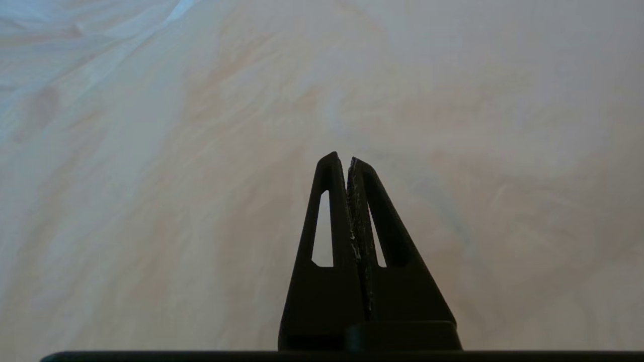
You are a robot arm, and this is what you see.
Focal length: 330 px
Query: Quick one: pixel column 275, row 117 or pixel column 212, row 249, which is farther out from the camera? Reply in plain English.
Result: When pixel column 212, row 249 and pixel column 275, row 117 are compared by camera distance, the farther is pixel column 275, row 117.
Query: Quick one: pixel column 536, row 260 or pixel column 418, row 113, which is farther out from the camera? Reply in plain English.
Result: When pixel column 418, row 113 and pixel column 536, row 260 are compared by camera distance, the farther is pixel column 418, row 113.
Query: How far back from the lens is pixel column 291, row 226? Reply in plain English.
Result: The camera sees pixel column 291, row 226 at a depth of 19.0 cm.
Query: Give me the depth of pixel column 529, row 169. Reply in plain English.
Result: The estimated depth of pixel column 529, row 169 from the camera is 19.8 cm.
